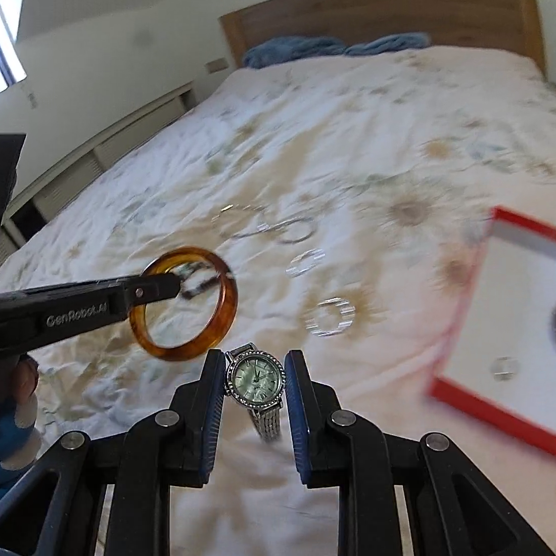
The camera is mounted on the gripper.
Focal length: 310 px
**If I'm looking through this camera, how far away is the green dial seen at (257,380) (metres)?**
About 0.110 m from the camera.

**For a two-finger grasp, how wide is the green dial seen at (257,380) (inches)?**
0.7 in, roughly.

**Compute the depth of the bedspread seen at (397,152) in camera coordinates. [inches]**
Maybe 17.9 in.

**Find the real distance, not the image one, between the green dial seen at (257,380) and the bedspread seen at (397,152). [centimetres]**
They're about 48.9 cm apart.

